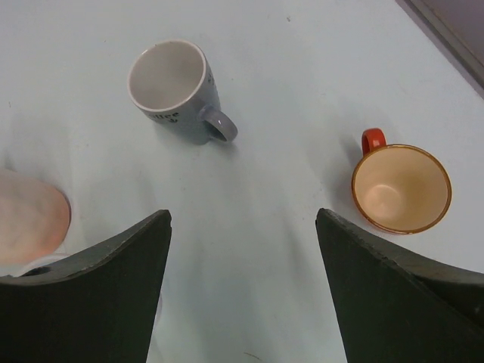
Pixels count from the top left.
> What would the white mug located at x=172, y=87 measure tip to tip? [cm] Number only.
9.3
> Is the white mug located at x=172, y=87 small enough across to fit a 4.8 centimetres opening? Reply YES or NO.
NO.
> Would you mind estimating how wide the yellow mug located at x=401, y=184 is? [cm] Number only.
6.4
